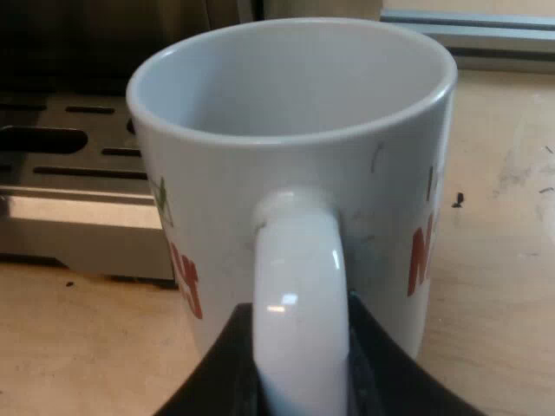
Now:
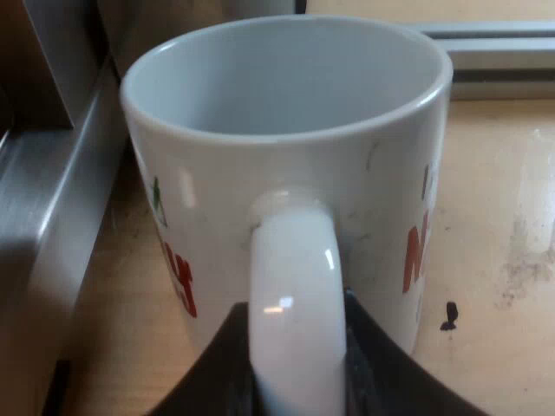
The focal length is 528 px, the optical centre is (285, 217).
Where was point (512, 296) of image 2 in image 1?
[499, 192]
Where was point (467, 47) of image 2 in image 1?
[494, 33]
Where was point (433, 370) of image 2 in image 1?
[444, 226]
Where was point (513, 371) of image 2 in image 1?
[491, 230]
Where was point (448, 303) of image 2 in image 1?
[458, 193]
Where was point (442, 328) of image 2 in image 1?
[453, 206]
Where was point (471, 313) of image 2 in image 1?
[471, 199]
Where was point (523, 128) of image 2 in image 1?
[527, 92]
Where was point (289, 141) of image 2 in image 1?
moved
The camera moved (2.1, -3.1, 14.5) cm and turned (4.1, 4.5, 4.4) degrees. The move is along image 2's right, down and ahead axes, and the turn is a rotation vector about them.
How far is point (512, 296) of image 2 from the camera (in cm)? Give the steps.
Match in image 1: (499, 192)
Lens distortion: small
With the camera's turn undone = (499, 192) rotated by (-4.1, -4.5, -4.4) degrees = (451, 216)
Disparity in y = 216 - 296 = -80 px
Pixels from centre = 216 - 217 = -1 px
Depth = (focal length * move down - pixels from centre * move ahead) / disparity = (528 * (-3.1) - (-1) * 14.5) / (-80) = (-1636.8 - (-14.5)) / (-80) = -1622.3 / (-80) = 20.3 cm
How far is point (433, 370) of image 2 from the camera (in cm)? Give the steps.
Match in image 1: (444, 226)
Lens distortion: small
With the camera's turn undone = (444, 226) rotated by (-4.1, -4.5, -4.4) degrees = (402, 253)
Disparity in y = 253 - 370 = -117 px
Pixels from centre = 253 - 217 = 36 px
Depth = (focal length * move down - pixels from centre * move ahead) / disparity = (528 * (-3.1) - 36 * 14.5) / (-117) = (-1636.8 - 522) / (-117) = -2158.8 / (-117) = 18.5 cm
